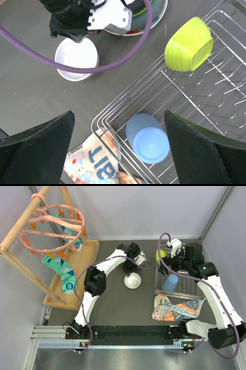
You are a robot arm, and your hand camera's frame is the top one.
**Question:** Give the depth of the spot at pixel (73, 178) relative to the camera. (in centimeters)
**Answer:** 38.4

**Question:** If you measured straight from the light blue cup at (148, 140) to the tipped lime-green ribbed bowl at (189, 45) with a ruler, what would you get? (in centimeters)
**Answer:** 18.3

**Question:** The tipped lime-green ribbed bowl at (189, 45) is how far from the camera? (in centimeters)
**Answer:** 27.1

